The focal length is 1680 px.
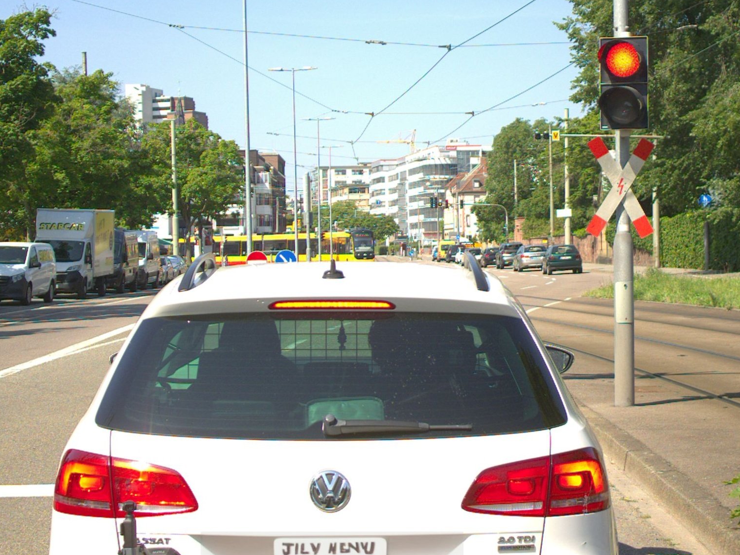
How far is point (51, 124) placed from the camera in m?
56.4

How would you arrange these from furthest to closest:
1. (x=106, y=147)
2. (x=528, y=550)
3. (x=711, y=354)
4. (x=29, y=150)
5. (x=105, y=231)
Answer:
(x=106, y=147)
(x=105, y=231)
(x=29, y=150)
(x=711, y=354)
(x=528, y=550)

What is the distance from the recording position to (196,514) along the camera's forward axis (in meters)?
4.57

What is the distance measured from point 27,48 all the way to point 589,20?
21021 millimetres

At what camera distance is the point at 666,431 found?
12.0 meters

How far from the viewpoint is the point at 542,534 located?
4640 millimetres

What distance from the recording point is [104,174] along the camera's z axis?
74763 mm

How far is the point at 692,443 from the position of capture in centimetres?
1137

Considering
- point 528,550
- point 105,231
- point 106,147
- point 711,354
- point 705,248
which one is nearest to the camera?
point 528,550

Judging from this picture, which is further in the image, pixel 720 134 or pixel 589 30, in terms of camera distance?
pixel 589 30

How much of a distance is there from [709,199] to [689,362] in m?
41.7

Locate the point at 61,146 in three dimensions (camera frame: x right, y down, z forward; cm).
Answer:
(-1204, -506, 6544)

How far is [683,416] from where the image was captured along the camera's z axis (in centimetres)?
1317

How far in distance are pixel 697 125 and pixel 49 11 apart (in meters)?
23.7

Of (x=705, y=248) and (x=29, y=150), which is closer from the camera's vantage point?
(x=29, y=150)

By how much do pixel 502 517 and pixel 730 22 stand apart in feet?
169

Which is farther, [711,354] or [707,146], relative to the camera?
[707,146]

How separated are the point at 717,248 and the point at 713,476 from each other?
202 ft

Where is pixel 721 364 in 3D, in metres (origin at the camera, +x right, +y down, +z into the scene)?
(3.91, 0.97, 18.63)

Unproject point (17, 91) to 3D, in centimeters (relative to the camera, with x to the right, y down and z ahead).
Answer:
(-1155, -606, 5492)

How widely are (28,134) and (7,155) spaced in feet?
4.41

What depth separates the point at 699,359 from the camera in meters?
19.5

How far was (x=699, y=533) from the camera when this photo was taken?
872cm
